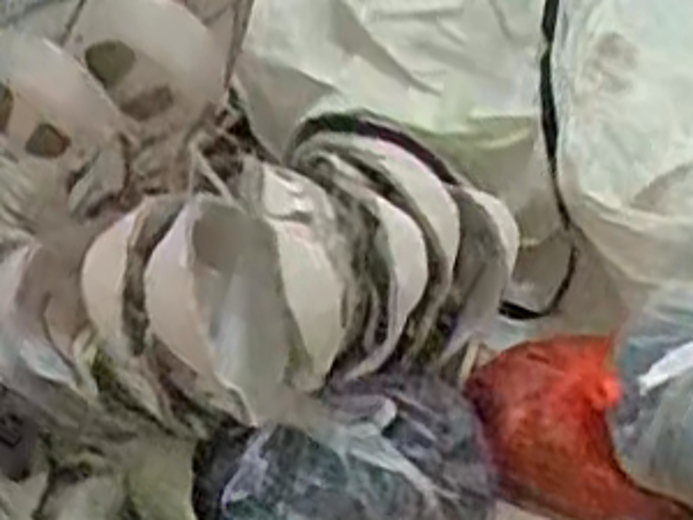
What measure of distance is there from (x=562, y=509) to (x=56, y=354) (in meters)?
0.434

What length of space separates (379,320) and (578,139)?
28.6 centimetres

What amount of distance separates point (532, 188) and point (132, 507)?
17.20 inches

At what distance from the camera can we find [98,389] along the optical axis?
3.614 ft

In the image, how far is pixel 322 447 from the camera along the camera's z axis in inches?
41.58

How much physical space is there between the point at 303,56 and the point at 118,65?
0.232 meters

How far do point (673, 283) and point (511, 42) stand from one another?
1.221 ft

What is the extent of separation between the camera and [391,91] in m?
1.285

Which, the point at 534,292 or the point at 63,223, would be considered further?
the point at 534,292

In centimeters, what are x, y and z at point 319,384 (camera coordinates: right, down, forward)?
(-2.0, 9.5, 106.6)

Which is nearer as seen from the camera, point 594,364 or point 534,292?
point 594,364

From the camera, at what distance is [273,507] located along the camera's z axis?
1052mm

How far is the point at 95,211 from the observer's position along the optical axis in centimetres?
104.7

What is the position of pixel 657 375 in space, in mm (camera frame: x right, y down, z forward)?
(226, 84, 1008)

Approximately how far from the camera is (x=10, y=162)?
1.050m

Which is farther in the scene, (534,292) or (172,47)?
(534,292)

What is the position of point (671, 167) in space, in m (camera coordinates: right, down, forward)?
(0.276, -0.078, 1.196)

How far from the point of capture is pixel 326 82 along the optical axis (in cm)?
125.9

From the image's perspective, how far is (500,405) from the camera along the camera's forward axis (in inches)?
46.67

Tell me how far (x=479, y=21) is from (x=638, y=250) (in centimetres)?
27.6

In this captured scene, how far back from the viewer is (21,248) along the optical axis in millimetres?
1078
